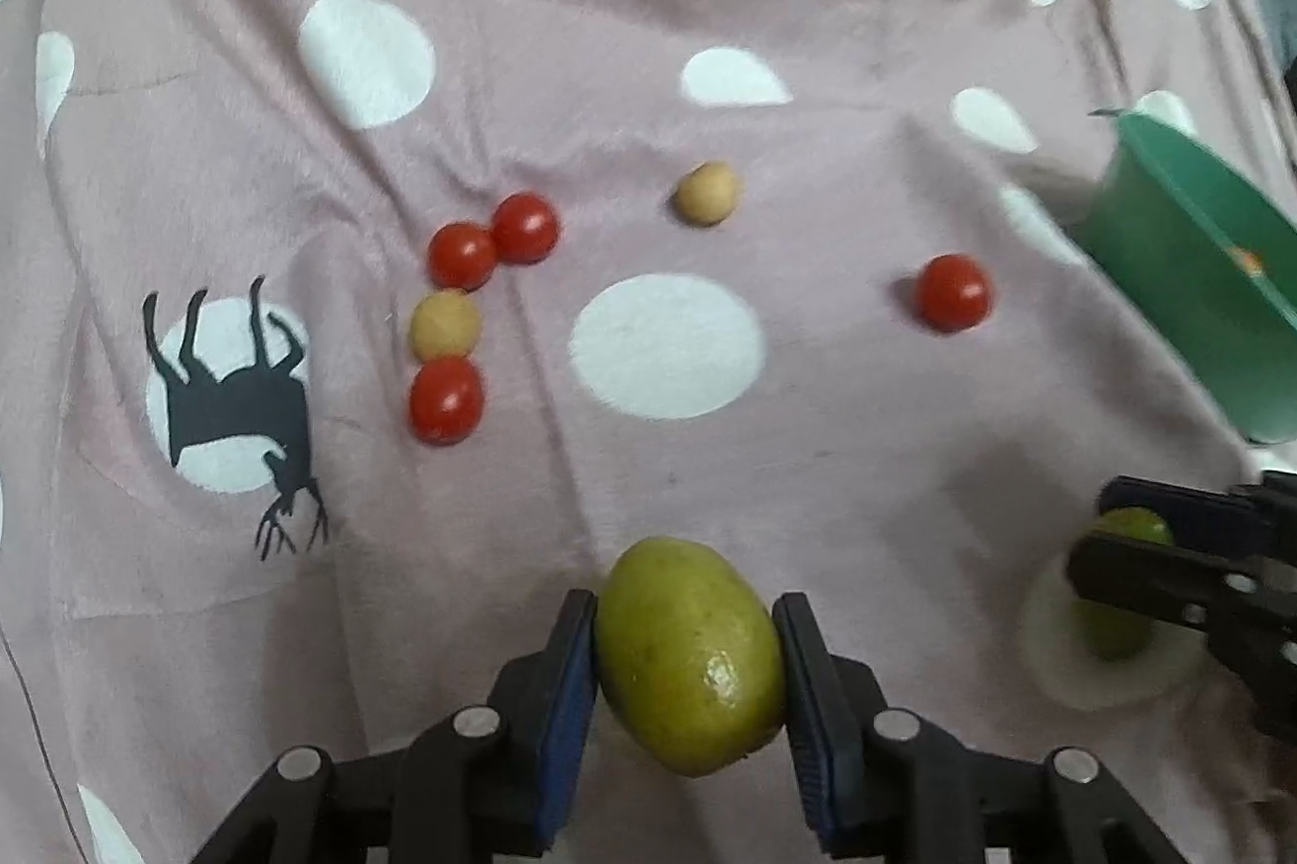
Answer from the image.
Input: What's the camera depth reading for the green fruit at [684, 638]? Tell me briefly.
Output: Looks like 95 mm.
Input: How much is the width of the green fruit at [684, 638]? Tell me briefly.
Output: Best guess: 32 mm.
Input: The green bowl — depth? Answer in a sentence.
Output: The camera is 185 mm from the green bowl.
